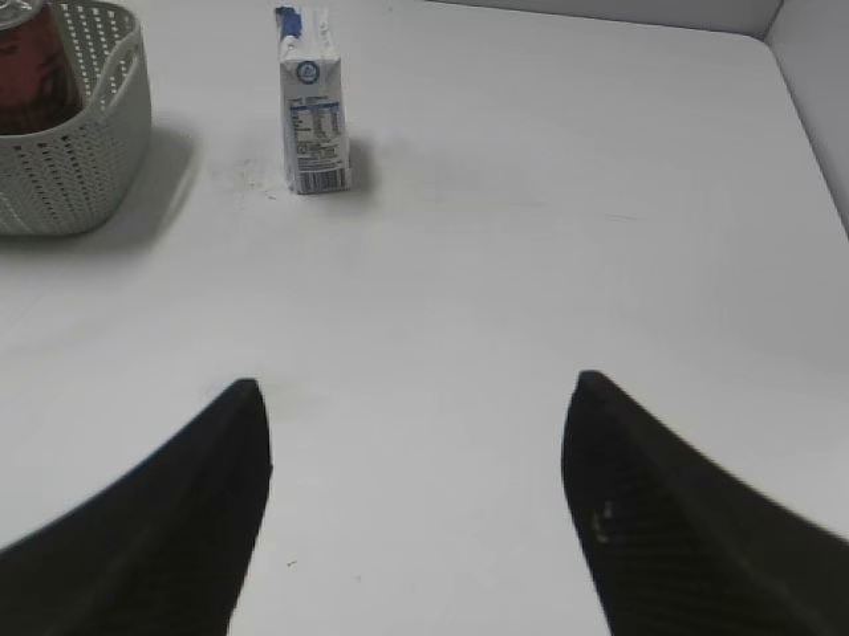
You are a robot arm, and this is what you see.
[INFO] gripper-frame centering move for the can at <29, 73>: left: 211mm / up: 34mm
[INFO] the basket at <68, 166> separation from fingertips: 341mm
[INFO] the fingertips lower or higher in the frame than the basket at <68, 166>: lower
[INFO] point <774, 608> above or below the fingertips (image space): below
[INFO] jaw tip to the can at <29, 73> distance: 358mm
